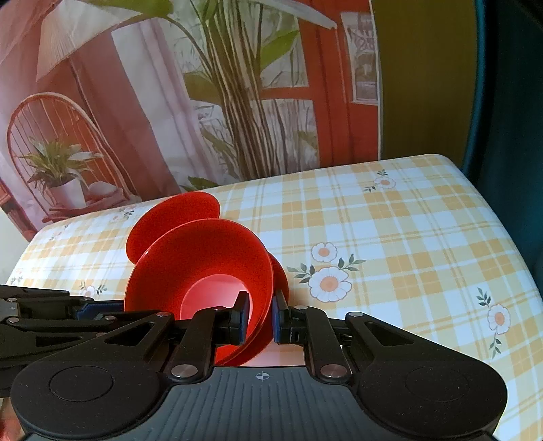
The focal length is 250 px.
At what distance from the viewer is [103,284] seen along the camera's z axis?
296mm

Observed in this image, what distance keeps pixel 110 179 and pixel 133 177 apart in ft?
0.22

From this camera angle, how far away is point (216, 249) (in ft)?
0.61

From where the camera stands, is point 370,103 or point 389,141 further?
point 389,141

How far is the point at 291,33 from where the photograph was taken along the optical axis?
0.27m

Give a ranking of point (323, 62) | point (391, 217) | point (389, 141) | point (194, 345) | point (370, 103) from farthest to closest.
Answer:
point (389, 141) → point (370, 103) → point (323, 62) → point (391, 217) → point (194, 345)

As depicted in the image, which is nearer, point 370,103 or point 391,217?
point 391,217

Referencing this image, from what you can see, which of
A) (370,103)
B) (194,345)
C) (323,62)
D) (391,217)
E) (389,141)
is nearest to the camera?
(194,345)

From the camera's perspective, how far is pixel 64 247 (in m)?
0.40

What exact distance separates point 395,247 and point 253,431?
243mm

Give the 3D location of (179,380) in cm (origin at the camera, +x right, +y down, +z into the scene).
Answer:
(-2.0, 3.5, 5.3)

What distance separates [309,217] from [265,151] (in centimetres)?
17.9

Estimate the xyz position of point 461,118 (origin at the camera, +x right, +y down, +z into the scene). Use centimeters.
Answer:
(38.3, -22.8, 33.6)

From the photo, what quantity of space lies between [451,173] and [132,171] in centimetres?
58.2

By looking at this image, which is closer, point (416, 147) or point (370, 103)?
point (370, 103)

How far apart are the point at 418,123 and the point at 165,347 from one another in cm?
46.2

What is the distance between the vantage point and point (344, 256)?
9.65 inches

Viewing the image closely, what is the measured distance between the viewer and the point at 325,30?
25.8 centimetres

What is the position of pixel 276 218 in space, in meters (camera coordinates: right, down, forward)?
(0.018, -0.022, 0.307)

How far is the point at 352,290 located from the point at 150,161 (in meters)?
0.43

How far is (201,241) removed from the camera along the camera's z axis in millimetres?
185

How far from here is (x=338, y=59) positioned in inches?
11.31

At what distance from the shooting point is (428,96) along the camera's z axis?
307mm
